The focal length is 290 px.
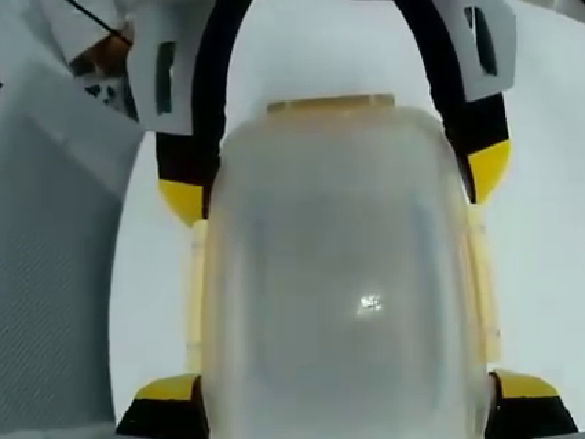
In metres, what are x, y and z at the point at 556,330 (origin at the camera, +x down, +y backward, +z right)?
(0.074, -0.124, 0.173)

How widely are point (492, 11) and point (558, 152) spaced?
0.671 feet

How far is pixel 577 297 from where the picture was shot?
12.7cm

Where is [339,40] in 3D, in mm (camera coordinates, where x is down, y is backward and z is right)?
(-189, -263, 41)

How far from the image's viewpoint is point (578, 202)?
15.1 cm

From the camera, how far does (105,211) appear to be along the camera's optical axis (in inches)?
9.60

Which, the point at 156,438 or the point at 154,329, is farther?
the point at 154,329

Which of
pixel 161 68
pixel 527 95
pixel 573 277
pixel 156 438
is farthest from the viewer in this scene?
pixel 527 95

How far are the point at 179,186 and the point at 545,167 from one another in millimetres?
259

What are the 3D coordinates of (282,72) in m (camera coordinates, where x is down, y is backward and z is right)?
(-0.140, -0.255, -0.014)

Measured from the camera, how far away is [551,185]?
162mm

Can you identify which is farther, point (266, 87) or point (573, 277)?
point (266, 87)

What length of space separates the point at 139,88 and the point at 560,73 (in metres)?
0.407

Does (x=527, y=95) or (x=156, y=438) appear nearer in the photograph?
(x=156, y=438)

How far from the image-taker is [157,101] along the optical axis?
0.090 meters

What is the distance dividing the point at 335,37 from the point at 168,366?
334 millimetres

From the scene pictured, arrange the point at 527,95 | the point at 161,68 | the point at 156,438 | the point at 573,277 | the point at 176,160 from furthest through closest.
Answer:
the point at 527,95, the point at 573,277, the point at 176,160, the point at 161,68, the point at 156,438

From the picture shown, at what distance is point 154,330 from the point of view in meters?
0.185

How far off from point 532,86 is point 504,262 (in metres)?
0.206

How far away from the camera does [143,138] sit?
10.35 inches

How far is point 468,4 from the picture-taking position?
0.184 ft

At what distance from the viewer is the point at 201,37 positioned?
72 millimetres

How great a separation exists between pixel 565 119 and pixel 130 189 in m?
0.423
